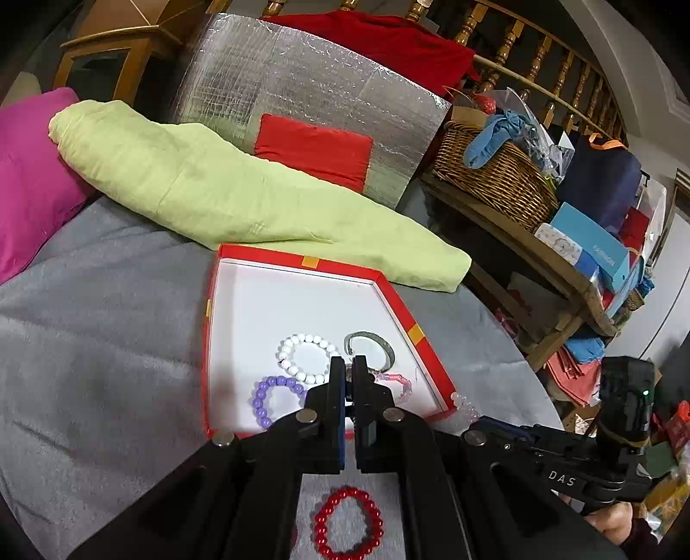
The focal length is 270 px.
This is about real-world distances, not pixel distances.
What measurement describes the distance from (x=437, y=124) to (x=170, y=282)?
1030mm

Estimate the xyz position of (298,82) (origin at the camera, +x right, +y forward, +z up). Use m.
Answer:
(-0.161, 0.688, 0.739)

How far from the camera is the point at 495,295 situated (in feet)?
2.82

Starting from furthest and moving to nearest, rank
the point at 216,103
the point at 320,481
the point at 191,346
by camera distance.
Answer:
1. the point at 216,103
2. the point at 191,346
3. the point at 320,481

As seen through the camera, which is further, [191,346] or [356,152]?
[356,152]

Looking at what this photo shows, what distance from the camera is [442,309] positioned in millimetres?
528

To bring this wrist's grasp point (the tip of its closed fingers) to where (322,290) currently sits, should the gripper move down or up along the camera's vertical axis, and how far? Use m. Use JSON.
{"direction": "up", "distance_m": 0.042}

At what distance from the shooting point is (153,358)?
0.19 metres

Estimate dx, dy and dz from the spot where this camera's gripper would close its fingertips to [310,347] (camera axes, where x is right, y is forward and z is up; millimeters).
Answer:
(-37, 153, -22)

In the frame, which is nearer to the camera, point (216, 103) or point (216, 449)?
point (216, 449)

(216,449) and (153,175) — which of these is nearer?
(216,449)

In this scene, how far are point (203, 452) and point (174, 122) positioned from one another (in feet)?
3.48

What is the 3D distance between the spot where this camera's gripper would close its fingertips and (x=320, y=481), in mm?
123

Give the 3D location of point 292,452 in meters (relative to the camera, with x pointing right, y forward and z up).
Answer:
(-0.014, 0.060, -0.041)

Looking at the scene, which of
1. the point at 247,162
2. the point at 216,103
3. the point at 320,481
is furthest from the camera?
the point at 216,103

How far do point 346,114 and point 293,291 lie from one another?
79.6 centimetres

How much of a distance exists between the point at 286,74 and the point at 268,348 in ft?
3.00

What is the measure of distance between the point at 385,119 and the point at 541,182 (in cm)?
59.9

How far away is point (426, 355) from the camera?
33.4 centimetres

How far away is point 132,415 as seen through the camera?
0.14 meters

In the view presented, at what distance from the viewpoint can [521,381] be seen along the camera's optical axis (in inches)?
17.06

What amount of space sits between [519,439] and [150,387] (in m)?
0.30

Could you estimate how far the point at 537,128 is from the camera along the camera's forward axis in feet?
1.68

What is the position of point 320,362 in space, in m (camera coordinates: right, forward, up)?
(-0.025, 0.272, -0.070)

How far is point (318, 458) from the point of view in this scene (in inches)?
2.52

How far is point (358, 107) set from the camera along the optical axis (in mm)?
789

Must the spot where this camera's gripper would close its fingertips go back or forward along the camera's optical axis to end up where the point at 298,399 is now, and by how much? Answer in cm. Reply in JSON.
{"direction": "forward", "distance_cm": 9.5}
